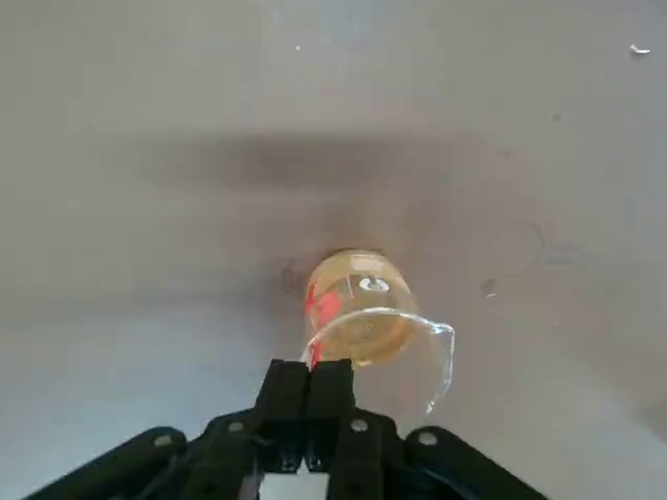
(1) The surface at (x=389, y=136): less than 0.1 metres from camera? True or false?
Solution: false
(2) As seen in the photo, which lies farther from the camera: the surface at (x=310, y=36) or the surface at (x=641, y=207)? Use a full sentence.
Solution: Comparing how far the surface at (x=310, y=36) and the surface at (x=641, y=207) are from the camera, the farther is the surface at (x=641, y=207).
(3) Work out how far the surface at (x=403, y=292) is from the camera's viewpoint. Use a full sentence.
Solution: The camera is separated from the surface at (x=403, y=292) by 0.233 metres.
